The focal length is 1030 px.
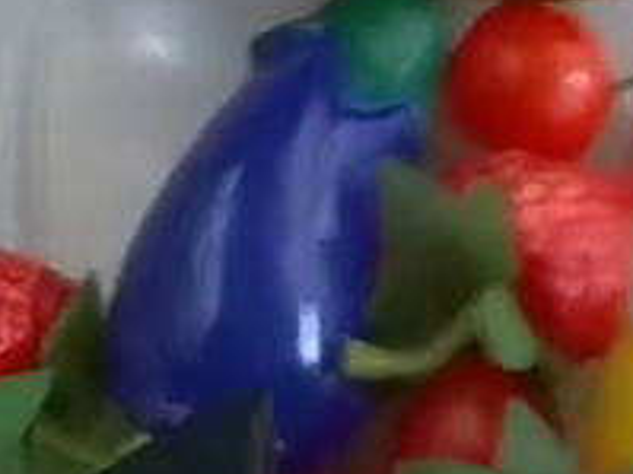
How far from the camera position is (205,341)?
12.1cm

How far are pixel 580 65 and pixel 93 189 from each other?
7.8cm

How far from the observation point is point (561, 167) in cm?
13.2

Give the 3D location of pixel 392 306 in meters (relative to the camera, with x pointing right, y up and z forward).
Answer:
(0.010, -0.009, 0.126)

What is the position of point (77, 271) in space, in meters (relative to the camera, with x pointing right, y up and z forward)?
(-0.036, -0.005, 0.163)

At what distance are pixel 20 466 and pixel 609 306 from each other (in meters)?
0.073

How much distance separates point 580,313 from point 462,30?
0.044m

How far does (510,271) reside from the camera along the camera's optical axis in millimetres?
124

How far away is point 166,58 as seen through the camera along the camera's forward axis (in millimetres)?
172

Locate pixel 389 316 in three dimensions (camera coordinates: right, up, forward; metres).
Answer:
(0.009, -0.010, 0.126)

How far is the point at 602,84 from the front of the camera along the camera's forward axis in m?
0.138

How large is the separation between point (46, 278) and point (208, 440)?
0.157ft

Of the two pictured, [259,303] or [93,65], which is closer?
[259,303]

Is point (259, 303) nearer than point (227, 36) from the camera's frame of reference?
Yes

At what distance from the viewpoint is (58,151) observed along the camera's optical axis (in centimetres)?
16.8

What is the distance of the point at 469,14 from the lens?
0.145 metres

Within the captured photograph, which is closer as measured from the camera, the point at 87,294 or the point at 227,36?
the point at 87,294

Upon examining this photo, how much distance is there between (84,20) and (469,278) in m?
0.084

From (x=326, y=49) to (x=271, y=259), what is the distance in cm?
3.0

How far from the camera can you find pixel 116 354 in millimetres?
125

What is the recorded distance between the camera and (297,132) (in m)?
0.127
